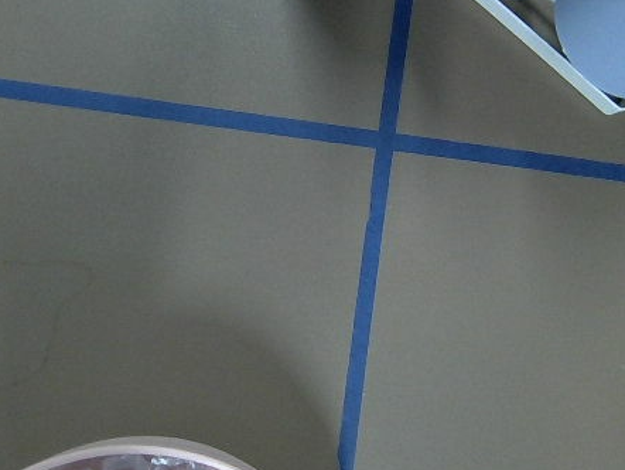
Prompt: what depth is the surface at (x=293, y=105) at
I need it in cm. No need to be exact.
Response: Roughly 37 centimeters from the viewpoint.

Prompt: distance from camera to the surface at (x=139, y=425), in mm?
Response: Estimated at 358 millimeters.

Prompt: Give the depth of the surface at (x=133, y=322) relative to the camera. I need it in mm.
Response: The camera is 358 millimeters from the surface at (x=133, y=322).

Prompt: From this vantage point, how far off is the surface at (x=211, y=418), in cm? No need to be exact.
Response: 36 centimeters, roughly.

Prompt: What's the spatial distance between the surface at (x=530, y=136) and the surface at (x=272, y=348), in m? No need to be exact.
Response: Just about 0.19 meters.

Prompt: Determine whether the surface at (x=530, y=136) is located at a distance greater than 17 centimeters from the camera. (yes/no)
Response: Yes.

